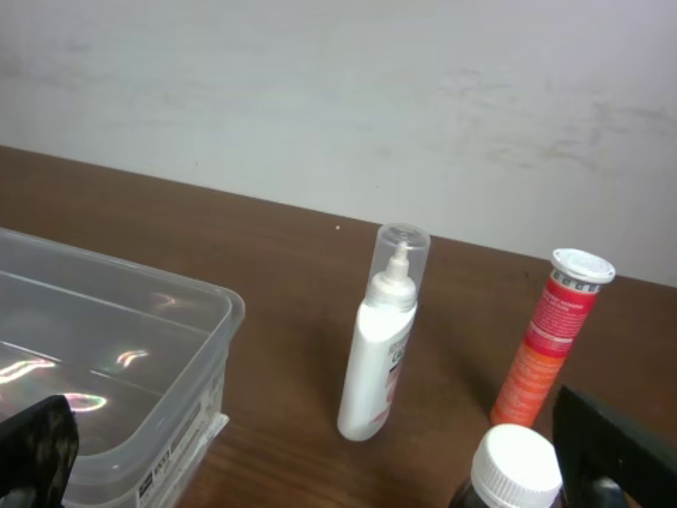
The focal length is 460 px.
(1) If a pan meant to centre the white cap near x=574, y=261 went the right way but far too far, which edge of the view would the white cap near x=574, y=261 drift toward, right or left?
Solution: left
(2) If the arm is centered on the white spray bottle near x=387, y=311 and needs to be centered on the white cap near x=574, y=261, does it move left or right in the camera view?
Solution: right
